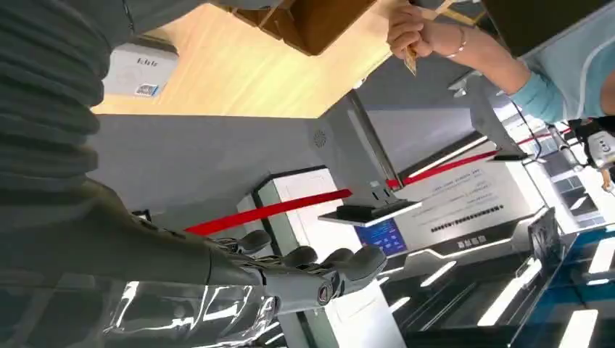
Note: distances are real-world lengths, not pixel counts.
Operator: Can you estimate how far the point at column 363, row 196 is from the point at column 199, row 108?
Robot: roughly 1.15 metres
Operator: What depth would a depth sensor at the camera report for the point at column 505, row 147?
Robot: Approximately 3.08 metres.
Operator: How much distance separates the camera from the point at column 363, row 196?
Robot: Depth: 1.58 metres.
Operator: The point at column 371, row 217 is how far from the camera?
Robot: Its depth is about 1.43 metres.
